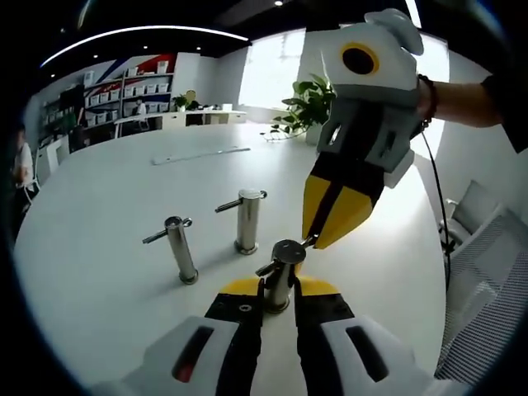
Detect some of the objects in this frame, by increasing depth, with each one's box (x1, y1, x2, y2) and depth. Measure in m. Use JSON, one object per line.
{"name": "green potted plant", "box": [271, 74, 336, 144], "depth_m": 0.684}
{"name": "white desk", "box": [115, 110, 247, 139], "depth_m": 2.151}
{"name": "green potted plant", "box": [172, 94, 188, 111], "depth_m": 2.436}
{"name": "white storage bin", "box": [147, 84, 157, 94], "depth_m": 3.043}
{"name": "white storage bin", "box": [158, 83, 168, 93], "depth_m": 3.280}
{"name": "white storage bin", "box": [148, 103, 158, 113], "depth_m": 3.334}

